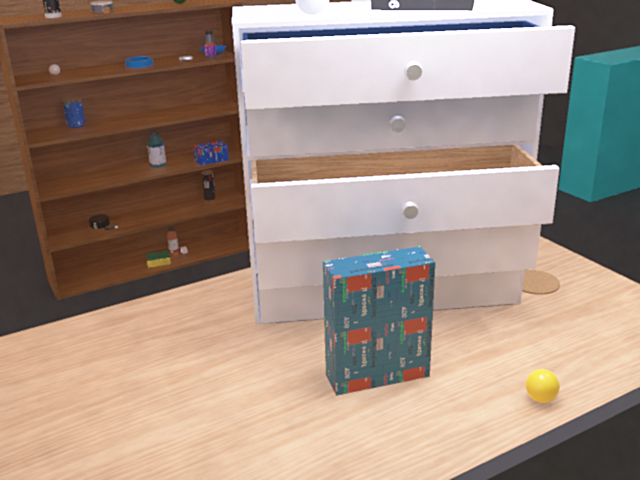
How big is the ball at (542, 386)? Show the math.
Real size ~ 5.1 cm
Opposite edges: (542, 369), (542, 402)
Apparent size = 402 - 369 = 33 px
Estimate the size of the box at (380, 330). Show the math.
Real size ~ 22.6 cm
Opposite edges: (378, 253), (382, 385)
Apparent size = sqrt((382 - 378)**2 + (385 - 253)**2) = 132 px
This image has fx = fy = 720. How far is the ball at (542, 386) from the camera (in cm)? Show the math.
Depth = focal length * real size / apparent size = 720 * 5.1 / 33 = 111.3 cm
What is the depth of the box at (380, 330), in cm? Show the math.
Depth = focal length * real size / apparent size = 720 * 22.6 / 132 = 123.3 cm
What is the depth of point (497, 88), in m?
1.11
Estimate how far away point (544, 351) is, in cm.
127.3
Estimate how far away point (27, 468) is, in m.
1.04
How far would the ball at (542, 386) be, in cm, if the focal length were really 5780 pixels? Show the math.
Depth = focal length * real size / apparent size = 5780 * 5.1 / 33 = 893.3 cm
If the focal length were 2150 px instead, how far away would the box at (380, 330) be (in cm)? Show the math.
Depth = focal length * real size / apparent size = 2150 * 22.6 / 132 = 368.1 cm
